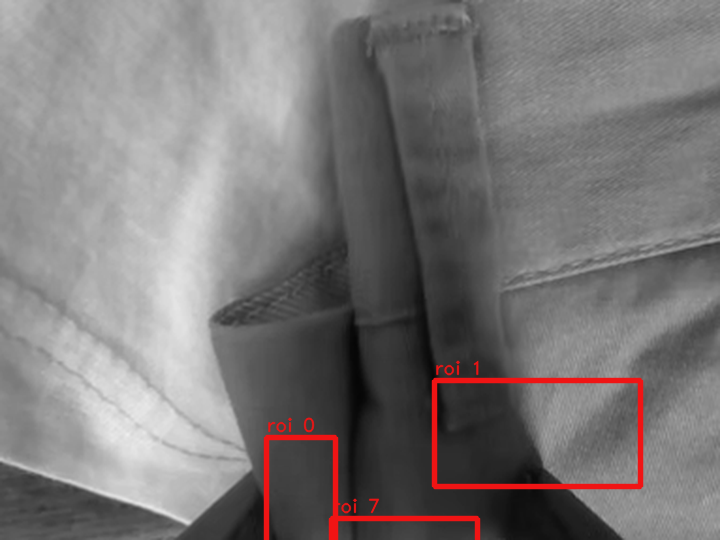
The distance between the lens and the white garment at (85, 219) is 7.9 cm.
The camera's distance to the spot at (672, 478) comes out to 9.9 cm.
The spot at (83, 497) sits 9.1 cm from the camera.
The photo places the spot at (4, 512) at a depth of 9.0 cm.
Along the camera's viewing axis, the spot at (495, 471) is 8.9 cm out.
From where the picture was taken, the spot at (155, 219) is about 8.0 cm away.
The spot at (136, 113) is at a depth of 7.7 cm.
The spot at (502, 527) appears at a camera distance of 9.2 cm.
